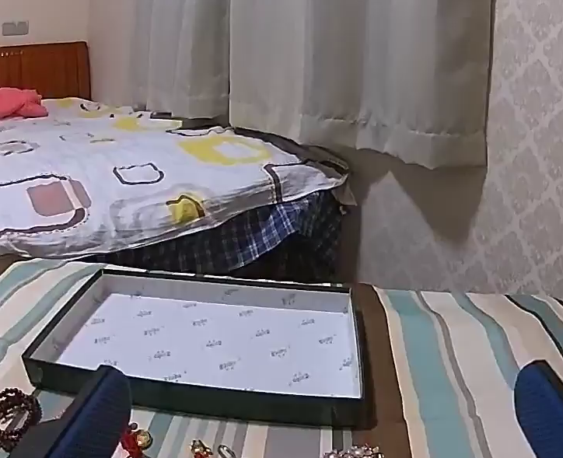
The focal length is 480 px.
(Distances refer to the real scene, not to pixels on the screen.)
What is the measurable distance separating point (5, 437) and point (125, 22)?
2400 mm

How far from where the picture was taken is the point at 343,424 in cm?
39.3

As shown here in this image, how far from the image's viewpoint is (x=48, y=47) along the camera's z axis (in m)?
2.486

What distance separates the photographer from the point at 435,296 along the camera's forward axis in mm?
680

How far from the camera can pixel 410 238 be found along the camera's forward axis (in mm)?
1145

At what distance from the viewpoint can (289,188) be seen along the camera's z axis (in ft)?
3.759

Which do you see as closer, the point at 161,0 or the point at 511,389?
the point at 511,389

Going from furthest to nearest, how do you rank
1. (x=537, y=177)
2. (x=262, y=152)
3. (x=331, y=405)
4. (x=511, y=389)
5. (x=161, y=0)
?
(x=161, y=0), (x=262, y=152), (x=537, y=177), (x=511, y=389), (x=331, y=405)

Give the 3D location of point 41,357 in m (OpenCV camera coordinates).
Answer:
(-0.251, 0.130, 0.437)

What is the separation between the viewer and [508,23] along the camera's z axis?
2.753ft

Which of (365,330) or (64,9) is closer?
(365,330)

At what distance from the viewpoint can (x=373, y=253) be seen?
125.2 centimetres

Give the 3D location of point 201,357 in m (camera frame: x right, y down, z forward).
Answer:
(-0.086, 0.135, 0.488)

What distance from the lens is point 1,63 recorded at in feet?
7.565

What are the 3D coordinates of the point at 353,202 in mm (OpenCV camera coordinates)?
(188, -70, 1243)

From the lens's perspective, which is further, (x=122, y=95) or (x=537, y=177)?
(x=122, y=95)

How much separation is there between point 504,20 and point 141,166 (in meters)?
0.876

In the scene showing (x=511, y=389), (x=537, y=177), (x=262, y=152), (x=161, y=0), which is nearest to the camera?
(x=511, y=389)

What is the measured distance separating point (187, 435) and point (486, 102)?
2.831 feet

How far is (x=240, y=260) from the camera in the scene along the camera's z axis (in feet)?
3.574

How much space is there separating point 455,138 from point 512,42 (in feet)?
0.798

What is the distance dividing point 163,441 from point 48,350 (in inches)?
7.05

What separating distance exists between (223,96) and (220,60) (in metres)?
0.125
